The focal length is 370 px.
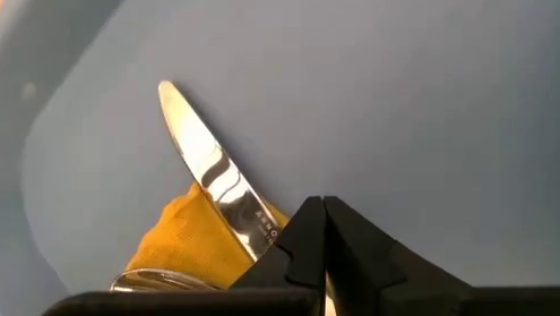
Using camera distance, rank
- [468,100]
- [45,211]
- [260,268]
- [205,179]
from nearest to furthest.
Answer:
[260,268] < [468,100] < [205,179] < [45,211]

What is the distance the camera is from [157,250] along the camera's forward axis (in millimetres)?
141

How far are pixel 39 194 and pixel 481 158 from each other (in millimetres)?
181

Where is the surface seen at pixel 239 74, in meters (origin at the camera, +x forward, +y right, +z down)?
(0.125, -0.014, -0.029)

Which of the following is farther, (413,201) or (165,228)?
(165,228)

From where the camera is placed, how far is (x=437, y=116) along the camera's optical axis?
0.102 m

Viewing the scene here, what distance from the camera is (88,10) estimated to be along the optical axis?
14.1cm

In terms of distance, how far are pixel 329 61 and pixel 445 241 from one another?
0.063 meters

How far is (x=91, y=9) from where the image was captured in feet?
0.463

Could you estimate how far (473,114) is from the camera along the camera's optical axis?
99mm

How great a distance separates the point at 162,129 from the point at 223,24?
1.95 inches

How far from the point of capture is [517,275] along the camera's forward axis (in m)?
0.101

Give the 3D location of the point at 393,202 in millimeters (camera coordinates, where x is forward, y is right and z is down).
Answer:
(111, 34, 13)

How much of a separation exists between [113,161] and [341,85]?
10.2cm

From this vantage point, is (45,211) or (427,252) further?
(45,211)

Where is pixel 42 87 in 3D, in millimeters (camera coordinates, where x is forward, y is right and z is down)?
(160, -105, -31)

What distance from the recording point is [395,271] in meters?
0.064

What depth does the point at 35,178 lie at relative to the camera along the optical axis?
0.169 metres

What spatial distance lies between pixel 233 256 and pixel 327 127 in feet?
0.190

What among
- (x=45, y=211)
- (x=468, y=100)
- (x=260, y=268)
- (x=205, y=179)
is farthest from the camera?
(x=45, y=211)

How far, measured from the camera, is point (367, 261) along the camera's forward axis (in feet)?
0.223

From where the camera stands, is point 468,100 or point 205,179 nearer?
point 468,100
